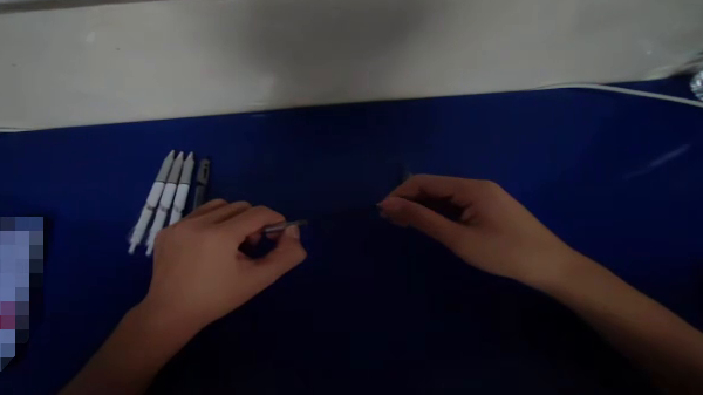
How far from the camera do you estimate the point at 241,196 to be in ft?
1.154

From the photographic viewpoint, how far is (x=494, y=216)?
0.265m

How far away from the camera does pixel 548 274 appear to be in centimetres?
26.8

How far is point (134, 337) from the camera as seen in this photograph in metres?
0.237

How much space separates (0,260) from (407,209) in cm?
38.2

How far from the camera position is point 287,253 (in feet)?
0.858

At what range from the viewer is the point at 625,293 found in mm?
271

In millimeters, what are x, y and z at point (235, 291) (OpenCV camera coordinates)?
(-78, 81, 251)

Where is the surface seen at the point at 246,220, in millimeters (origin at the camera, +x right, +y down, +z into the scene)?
(-75, 21, 258)

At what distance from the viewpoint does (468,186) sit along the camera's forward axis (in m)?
0.276

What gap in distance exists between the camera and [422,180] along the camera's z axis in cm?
28.7

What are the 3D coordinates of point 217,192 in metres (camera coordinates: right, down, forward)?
(-0.135, -0.006, 0.357)

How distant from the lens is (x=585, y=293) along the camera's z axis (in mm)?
273

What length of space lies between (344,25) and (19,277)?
1.466 feet
